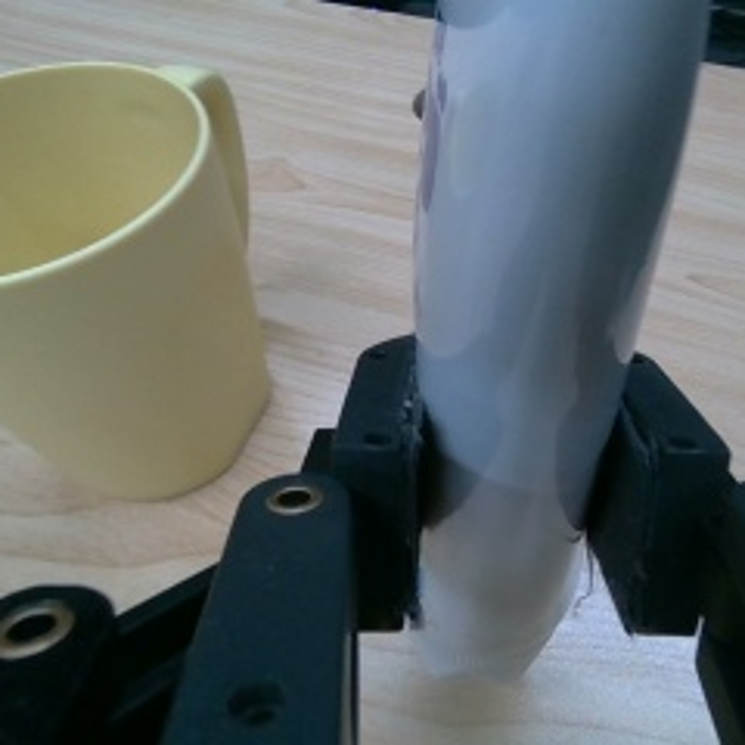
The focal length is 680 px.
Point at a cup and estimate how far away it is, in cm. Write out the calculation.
Location: (23, 221)
Edges: (10, 74), (53, 462)
Apparent size = √((53 - 10)² + (462 - 74)²) = 390 px
Actual size ≈ 10.5 cm
Depth = focal length × actual size / apparent size = 680 × 10.5 / 390 = 18.3 cm
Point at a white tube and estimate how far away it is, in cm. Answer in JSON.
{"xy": [560, 97], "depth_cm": 5.6}
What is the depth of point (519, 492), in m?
0.08
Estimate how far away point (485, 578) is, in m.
0.09
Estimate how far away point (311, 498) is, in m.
0.07
